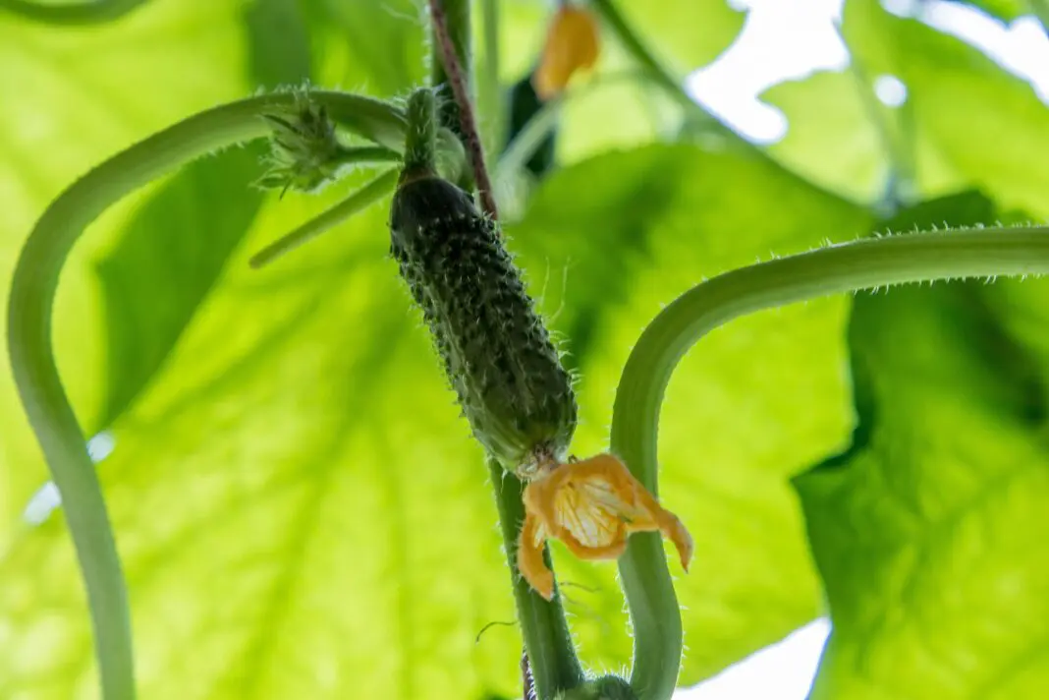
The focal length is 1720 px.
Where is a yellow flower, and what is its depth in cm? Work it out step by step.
Location: (590, 515)
Opposite edges: (522, 528), (673, 513)
Apparent size = √((673 − 522)² + (528 − 513)²) = 152 px
True size ≈ 2.5 cm
Depth = focal length × true size ÷ apparent size = 1720 × 2.5 ÷ 152 = 28.3 cm
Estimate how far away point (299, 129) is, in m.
0.334
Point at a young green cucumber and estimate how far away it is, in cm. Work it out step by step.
Location: (482, 323)
Opposite edges: (407, 170), (548, 460)
Apparent size = √((548 − 407)² + (460 − 170)²) = 322 px
True size ≈ 5.7 cm
Depth = focal length × true size ÷ apparent size = 1720 × 5.7 ÷ 322 = 30.4 cm
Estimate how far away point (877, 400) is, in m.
0.440
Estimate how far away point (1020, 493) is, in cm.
43.6
